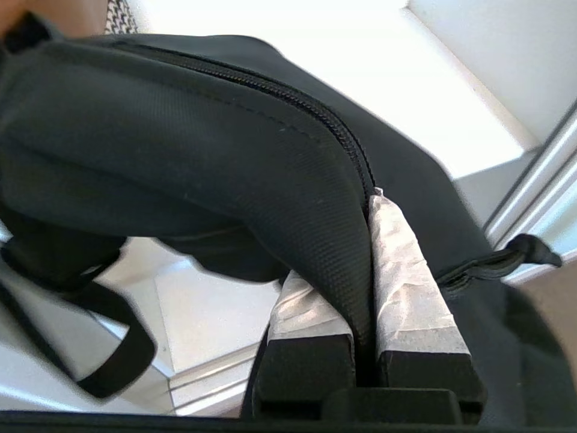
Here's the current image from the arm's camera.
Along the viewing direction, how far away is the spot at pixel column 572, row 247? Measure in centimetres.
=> 89.1 centimetres
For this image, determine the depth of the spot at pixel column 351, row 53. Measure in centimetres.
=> 88.1 centimetres
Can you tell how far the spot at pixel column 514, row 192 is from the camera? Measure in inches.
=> 29.1 inches
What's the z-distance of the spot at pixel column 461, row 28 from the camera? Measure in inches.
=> 31.6 inches
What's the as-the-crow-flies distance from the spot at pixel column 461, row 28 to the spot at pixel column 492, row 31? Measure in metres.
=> 0.093 metres
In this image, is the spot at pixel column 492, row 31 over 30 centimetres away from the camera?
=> yes
